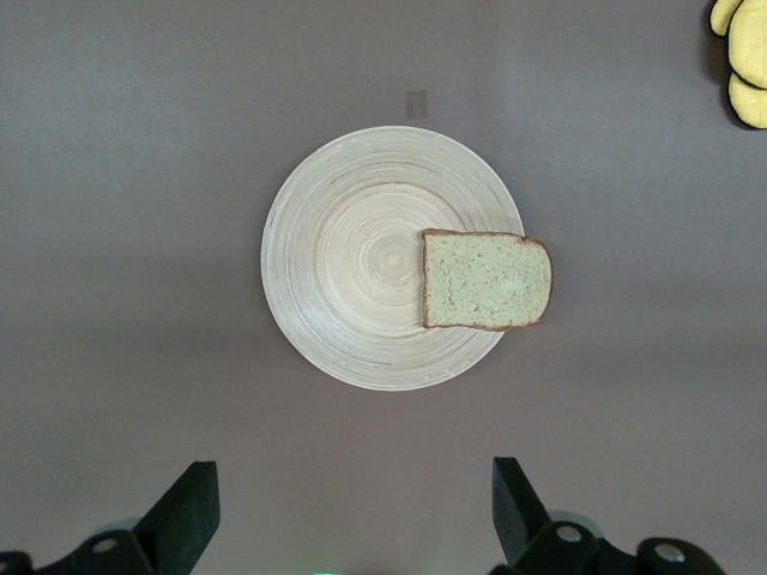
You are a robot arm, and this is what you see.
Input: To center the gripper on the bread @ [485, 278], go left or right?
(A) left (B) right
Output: (B)
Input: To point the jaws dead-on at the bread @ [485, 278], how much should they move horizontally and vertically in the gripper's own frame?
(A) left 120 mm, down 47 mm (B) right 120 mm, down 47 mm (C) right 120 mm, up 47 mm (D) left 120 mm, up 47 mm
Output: (C)
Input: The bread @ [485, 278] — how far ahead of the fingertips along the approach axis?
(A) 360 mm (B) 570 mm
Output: (A)
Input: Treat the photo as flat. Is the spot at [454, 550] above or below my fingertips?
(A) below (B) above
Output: (A)
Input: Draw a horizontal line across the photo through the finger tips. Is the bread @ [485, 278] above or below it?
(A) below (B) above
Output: (B)
